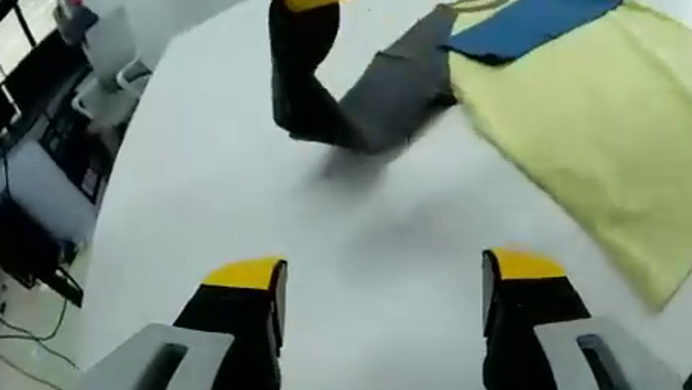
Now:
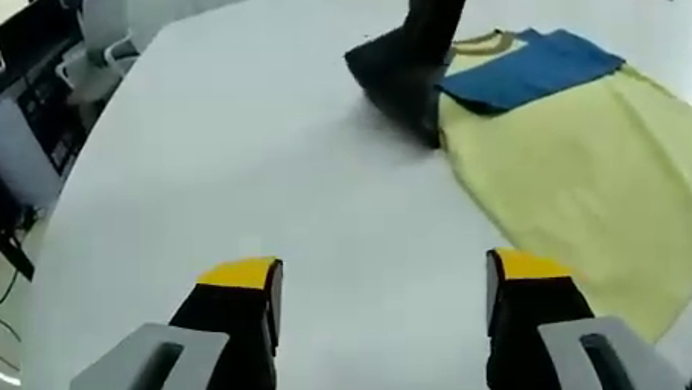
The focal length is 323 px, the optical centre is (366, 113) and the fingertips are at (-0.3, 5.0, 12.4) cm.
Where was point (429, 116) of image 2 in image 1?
[440, 76]
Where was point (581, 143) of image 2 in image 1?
[593, 81]
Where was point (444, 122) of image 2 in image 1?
[457, 78]
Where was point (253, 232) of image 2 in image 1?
[280, 229]
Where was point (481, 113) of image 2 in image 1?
[492, 64]
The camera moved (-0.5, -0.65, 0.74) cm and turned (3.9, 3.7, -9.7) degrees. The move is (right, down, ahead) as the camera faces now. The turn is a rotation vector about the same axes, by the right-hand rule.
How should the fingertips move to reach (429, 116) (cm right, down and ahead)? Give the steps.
Match in image 1: (440, 76)
Lens distortion: small
With the camera's turn undone = (440, 76) rotated by (-3.9, -3.7, 9.7) degrees = (421, 109)
Disparity in x = 421 - 429 = -8 px, too small to triangulate
Depth by eye ≈ 28.5 cm
Right of the camera = (x - centre x) · depth / focal length = (429 - 366) · 28.5 / 323 = 5.6 cm
Down from the camera = (y - centre y) · depth / focal length = (116 - 113) · 28.5 / 323 = 0.3 cm
Offset = (right, down, depth) - fingertips = (5.6, 0.3, 28.5) - (-0.3, 5.0, 12.4) = (5.9, -4.7, 16.1) cm
If I closed now, would that point be between the fingertips? no
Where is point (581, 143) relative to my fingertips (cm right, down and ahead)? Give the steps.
Match in image 1: (593, 81)
Lens distortion: too large to triangulate
Depth by eye ≈ 25.7 cm
Right of the camera ≈ 20.5 cm
Down from the camera ≈ 2.9 cm
Offset = (right, down, depth) - fingertips = (20.5, 2.9, 25.7) - (-0.3, 5.0, 12.4) = (20.8, -2.1, 13.3) cm
If I closed now, would that point be between the fingertips? no
